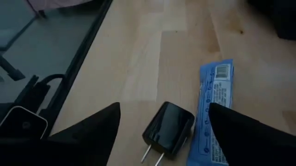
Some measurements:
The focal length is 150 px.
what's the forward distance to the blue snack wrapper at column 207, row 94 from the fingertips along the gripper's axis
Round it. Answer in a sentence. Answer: The fingertips would draw even with the blue snack wrapper at column 207, row 94 after a forward move of 5 cm.
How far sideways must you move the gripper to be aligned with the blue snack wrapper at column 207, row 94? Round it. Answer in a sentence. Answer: I need to move sideways to line up with the blue snack wrapper at column 207, row 94, and the move is 5 cm right.
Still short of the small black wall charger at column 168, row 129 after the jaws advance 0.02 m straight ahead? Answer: no
